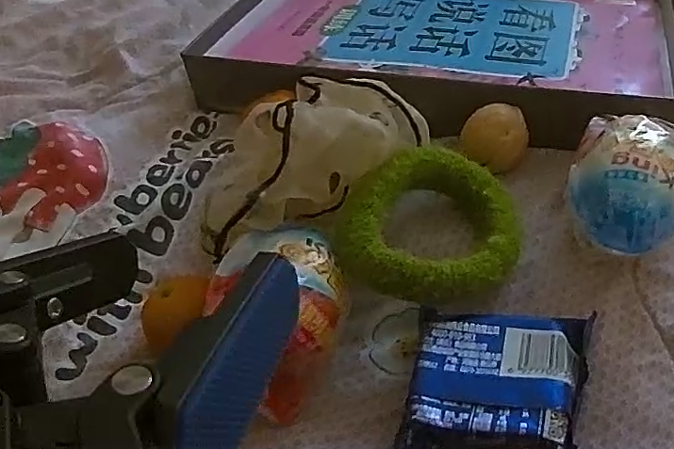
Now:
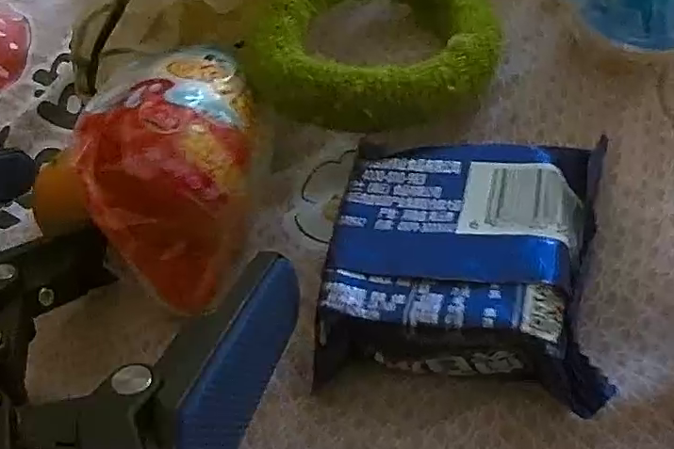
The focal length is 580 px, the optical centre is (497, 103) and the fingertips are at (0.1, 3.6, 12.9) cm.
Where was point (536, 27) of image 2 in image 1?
[547, 222]
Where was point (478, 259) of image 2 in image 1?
[514, 392]
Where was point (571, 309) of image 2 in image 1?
[571, 424]
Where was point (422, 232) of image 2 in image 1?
[476, 374]
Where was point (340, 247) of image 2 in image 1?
[421, 381]
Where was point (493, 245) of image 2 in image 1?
[523, 383]
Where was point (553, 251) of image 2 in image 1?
[562, 389]
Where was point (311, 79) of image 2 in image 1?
[397, 269]
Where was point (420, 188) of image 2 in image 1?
[473, 344]
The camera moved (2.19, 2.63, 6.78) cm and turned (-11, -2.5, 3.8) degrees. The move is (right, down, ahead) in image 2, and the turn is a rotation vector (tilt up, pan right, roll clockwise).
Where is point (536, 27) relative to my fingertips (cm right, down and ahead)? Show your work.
Match in image 1: (547, 222)
Lens distortion: small
Corrected for the turn = (547, 222) rotated by (11, 2.5, -3.8) degrees = (575, 105)
Shift in y = 105 − 27 = 78 px
Pixels from centre = 105 − 103 = 2 px
Depth = (focal length × move down − pixels from centre × move ahead) / shift = (580 × 2.63 − 2 × 6.78) / 78 = (1525.4 − 13.56) / 78 = 1511.84 / 78 = 19.4 cm
Right of the camera = (x − centre x) × depth / focal length = (536 − 497) × 19.4 / 580 = 1.3 cm
Down from the camera = (y − centre y) × depth / focal length = (27 − 103) × 19.4 / 580 = -2.5 cm
From the fingertips = (right, down, depth) − fingertips = (1.3, -2.5, 19.4) − (0.1, 3.6, 12.9) = (1.2, -6.1, 6.5) cm
Would closing now pinch that exact spot? no
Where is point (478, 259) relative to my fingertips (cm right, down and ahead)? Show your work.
Match in image 1: (514, 392)
Lens distortion: large, but it mostly cancels out here
Corrected for the turn = (514, 392) rotated by (11, 2.5, -3.8) degrees = (552, 262)
Shift in x = 552 − 478 = 74 px
Pixels from centre = 552 − 497 = 55 px
Depth = (focal length × move right − pixels from centre × move ahead) / shift = (580 × 2.19 − 55 × 6.78) / 74 = (1270.2 − 372.9) / 74 = 897.3 / 74 = 12.1 cm
Right of the camera = (x − centre x) × depth / focal length = (478 − 497) × 12.1 / 580 = -0.4 cm
Down from the camera = (y − centre y) × depth / focal length = (259 − 103) × 12.1 / 580 = 3.3 cm
From the fingertips = (right, down, depth) − fingertips = (-0.4, 3.3, 12.1) − (0.1, 3.6, 12.9) = (-0.5, -0.3, -0.8) cm
Would closing now pinch that exact spot? yes
